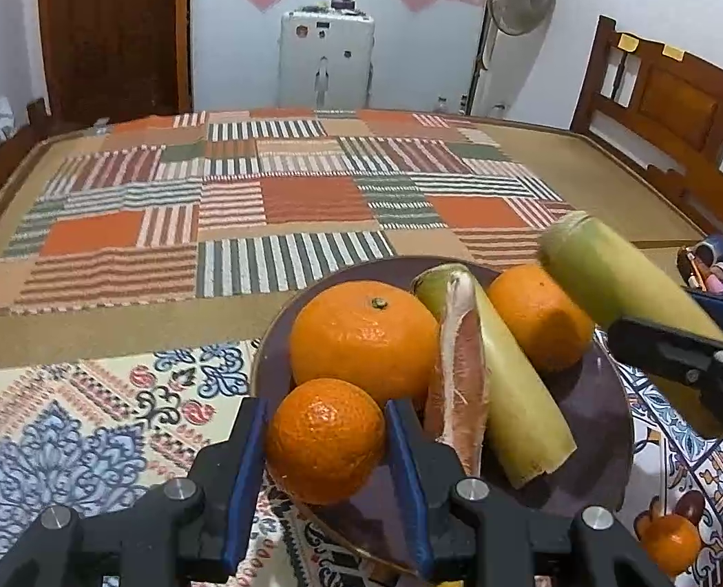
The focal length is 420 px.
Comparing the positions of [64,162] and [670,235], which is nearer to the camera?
[64,162]

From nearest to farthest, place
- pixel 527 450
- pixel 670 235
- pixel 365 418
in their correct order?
pixel 365 418
pixel 527 450
pixel 670 235

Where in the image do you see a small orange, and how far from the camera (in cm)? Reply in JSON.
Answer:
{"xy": [326, 440], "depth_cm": 10.4}

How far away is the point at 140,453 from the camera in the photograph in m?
0.169

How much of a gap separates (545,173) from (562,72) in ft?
2.951

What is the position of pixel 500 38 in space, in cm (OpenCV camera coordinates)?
(67.2, -118.4, 164.3)

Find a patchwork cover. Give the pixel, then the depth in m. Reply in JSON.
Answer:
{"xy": [259, 203], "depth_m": 0.698}

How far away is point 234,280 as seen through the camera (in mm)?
542

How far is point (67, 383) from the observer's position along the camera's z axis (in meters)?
0.189

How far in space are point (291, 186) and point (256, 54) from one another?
1.316m

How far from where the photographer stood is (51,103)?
186.1 centimetres

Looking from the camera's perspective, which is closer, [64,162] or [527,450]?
[527,450]

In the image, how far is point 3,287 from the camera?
466 mm

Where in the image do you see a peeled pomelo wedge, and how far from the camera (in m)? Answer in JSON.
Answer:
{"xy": [459, 382], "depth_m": 0.138}

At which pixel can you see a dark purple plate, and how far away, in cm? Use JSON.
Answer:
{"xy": [597, 409], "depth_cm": 19.5}

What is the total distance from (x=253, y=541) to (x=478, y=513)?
11.9cm

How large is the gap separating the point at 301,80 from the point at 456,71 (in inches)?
36.80

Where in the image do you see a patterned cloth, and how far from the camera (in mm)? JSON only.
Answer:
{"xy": [18, 464], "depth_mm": 145}

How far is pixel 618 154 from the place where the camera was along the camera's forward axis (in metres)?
1.300

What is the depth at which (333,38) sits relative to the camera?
54.51 inches

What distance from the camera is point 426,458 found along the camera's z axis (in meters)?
0.086

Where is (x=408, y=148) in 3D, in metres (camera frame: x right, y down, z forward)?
(0.118, -0.351, 0.983)
